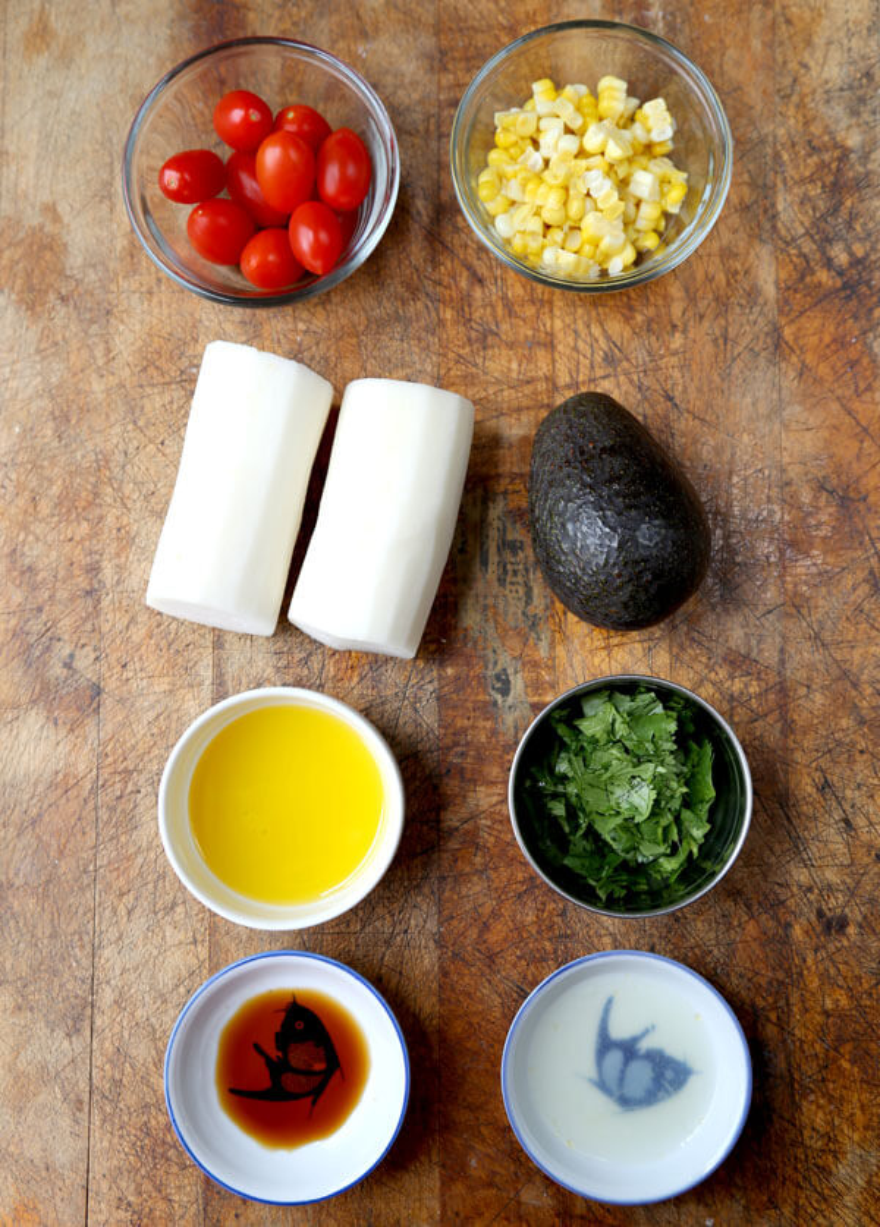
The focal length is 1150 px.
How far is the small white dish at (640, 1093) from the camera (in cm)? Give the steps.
Opposite edges: (626, 951), (626, 1206)
Actual size ≈ 10.6 cm
Size in the image = 1206 − 951 = 255 px
Distance = focal length × actual size ÷ size in the image = 1150 × 10.6 ÷ 255 = 47.8 cm
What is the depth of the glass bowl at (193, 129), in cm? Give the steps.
Opposite edges: (121, 172), (400, 172)
Actual size ≈ 12.1 cm
Size in the image = 400 − 121 = 279 px
Distance = focal length × actual size ÷ size in the image = 1150 × 12.1 ÷ 279 = 49.9 cm
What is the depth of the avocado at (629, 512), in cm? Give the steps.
Opposite edges: (608, 395), (608, 630)
Actual size ≈ 9.1 cm
Size in the image = 630 − 395 = 235 px
Distance = focal length × actual size ÷ size in the image = 1150 × 9.1 ÷ 235 = 44.5 cm
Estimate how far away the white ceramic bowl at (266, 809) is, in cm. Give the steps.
Opposite edges: (158, 809), (404, 809)
Actual size ≈ 10.1 cm
Size in the image = 404 − 158 = 246 px
Distance = focal length × actual size ÷ size in the image = 1150 × 10.1 ÷ 246 = 47.2 cm
